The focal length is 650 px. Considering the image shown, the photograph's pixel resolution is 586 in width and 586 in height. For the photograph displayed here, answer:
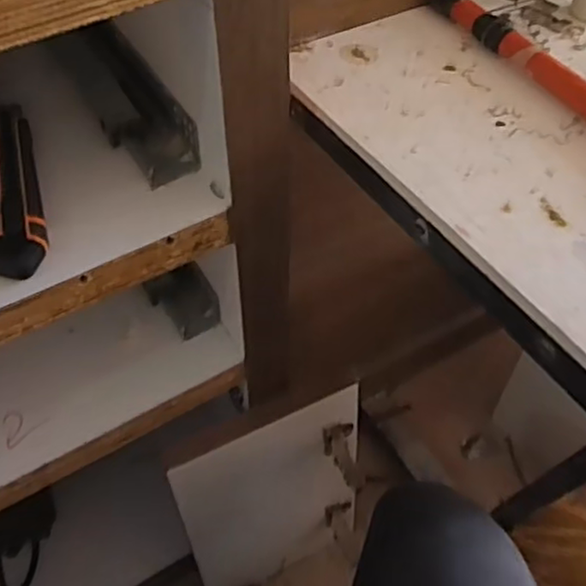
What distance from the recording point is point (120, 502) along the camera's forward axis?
1.001m

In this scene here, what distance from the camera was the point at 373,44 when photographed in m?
0.500

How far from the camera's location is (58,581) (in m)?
0.962

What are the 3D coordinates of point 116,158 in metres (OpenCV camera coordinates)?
(-0.145, -0.112, 0.502)

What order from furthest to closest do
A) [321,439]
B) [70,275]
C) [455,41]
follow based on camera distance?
[321,439] > [455,41] > [70,275]

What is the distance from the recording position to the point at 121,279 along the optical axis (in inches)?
18.24

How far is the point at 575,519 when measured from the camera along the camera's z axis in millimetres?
892

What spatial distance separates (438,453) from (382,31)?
2.627 ft

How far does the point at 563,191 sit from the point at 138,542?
820 mm

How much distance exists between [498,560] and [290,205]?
0.349m

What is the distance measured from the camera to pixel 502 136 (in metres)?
0.434

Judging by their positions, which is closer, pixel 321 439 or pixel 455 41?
pixel 455 41

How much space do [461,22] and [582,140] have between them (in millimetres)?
155

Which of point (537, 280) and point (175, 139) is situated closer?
point (537, 280)

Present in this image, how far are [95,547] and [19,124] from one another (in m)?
0.692

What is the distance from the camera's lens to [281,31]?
37.9cm

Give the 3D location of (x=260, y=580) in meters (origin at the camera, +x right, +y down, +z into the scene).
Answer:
(-0.054, 0.387, 0.987)

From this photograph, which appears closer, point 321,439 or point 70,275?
point 70,275

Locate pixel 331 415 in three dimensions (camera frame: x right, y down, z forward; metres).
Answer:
(0.039, 0.132, 0.792)

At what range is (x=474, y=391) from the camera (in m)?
1.147

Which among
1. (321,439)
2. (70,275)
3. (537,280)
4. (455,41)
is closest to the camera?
(537,280)

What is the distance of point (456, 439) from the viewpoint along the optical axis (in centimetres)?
114.9

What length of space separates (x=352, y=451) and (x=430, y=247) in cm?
48.6
